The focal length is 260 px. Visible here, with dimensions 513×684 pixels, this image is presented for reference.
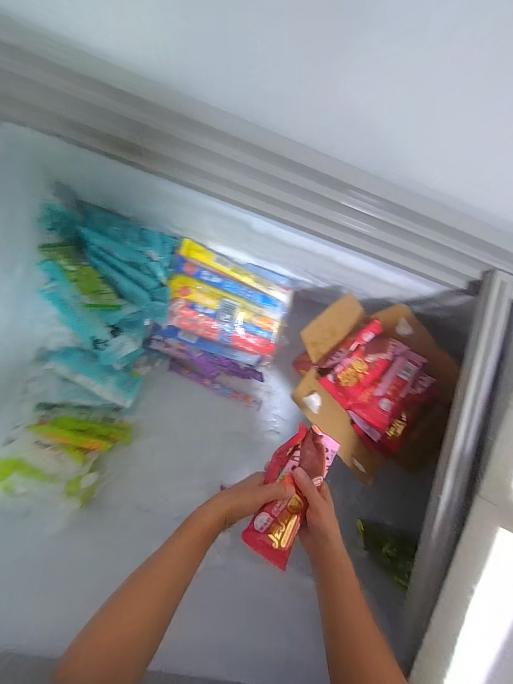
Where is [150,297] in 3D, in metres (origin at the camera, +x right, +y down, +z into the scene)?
(-0.213, -0.089, 0.531)

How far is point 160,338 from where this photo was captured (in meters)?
0.657

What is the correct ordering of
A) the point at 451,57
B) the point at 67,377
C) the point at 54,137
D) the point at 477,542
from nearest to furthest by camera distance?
the point at 477,542, the point at 54,137, the point at 67,377, the point at 451,57

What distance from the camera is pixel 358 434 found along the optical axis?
56.7cm

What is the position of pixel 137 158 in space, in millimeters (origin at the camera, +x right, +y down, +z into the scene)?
(-170, -261, 377)

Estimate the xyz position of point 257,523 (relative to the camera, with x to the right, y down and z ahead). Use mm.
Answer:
(2, 254, 370)

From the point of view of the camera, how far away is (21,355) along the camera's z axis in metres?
0.508

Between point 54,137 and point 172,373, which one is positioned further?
point 172,373

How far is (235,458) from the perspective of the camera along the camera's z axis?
0.712m

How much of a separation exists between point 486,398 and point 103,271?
695 mm

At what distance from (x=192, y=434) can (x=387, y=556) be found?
654 millimetres

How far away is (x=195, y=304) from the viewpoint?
57.3 cm

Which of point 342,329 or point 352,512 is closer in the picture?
point 342,329

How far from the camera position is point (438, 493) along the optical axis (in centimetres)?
39.1

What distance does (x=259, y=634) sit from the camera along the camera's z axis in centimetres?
50.9

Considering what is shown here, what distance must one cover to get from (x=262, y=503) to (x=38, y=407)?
52.6 cm

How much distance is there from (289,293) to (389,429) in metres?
0.366

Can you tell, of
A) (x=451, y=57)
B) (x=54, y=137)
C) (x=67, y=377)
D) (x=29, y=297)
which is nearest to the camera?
(x=54, y=137)

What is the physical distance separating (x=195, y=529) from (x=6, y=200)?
1.821 feet

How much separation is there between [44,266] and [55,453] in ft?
1.267

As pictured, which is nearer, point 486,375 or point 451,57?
point 486,375

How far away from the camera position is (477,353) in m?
0.402

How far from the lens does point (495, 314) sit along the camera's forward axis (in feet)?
1.338
